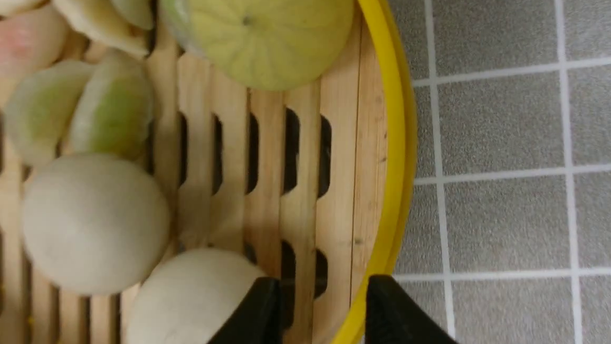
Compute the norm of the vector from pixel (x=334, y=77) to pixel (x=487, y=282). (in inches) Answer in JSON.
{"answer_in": 4.0}

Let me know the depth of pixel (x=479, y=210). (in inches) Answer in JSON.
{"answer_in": 7.5}

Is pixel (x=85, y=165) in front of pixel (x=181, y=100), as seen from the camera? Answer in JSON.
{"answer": true}

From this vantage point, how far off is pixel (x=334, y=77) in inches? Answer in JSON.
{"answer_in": 6.8}

